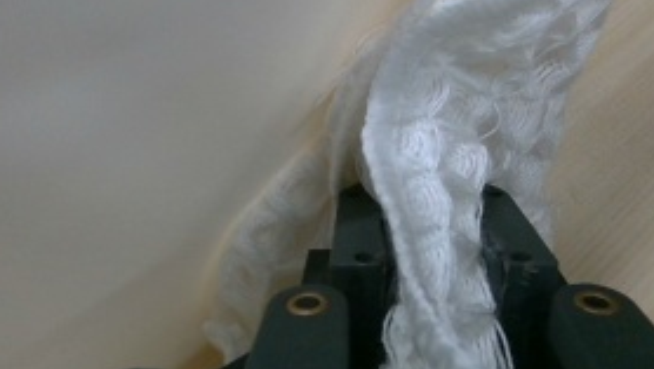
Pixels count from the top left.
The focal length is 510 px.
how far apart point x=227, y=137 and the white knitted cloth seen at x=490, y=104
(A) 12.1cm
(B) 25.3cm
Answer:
(A) 12.1cm
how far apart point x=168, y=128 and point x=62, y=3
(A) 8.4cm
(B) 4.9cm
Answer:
(A) 8.4cm
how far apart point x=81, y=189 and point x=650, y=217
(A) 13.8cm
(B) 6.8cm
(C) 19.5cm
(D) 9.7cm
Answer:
(C) 19.5cm
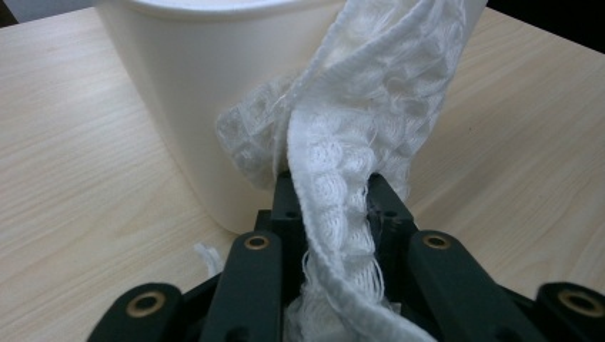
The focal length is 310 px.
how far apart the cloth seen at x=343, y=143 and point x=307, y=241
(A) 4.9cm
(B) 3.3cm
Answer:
(B) 3.3cm
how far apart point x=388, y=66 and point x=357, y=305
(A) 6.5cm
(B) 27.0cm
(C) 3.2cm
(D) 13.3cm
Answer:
(A) 6.5cm
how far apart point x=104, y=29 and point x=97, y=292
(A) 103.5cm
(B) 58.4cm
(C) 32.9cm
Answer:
(C) 32.9cm
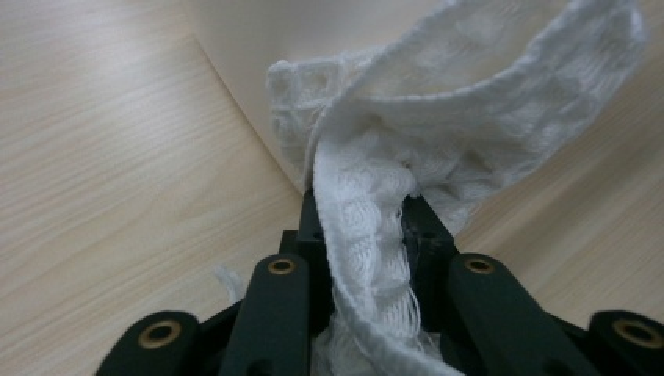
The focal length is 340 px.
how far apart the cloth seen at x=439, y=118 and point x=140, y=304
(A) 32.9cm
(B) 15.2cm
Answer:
(B) 15.2cm
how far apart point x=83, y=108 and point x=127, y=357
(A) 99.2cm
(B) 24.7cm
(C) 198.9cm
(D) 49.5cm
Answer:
(B) 24.7cm
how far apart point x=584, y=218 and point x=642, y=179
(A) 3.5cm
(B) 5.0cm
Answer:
(B) 5.0cm
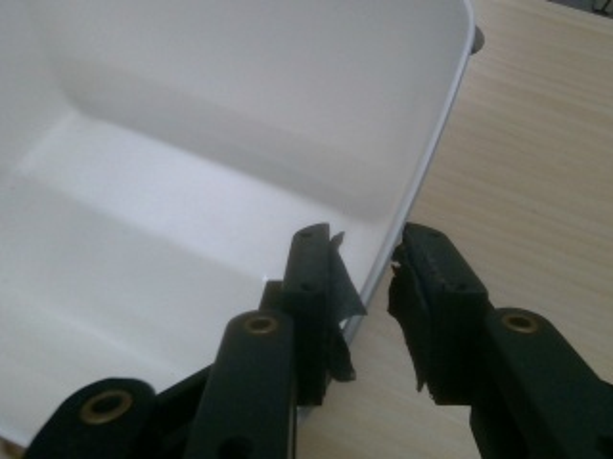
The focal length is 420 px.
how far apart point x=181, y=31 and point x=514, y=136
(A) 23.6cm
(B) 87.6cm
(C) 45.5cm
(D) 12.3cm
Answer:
(A) 23.6cm
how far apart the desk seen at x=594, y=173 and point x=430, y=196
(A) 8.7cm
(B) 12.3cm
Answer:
(B) 12.3cm
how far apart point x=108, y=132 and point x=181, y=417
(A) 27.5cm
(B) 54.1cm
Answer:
(A) 27.5cm
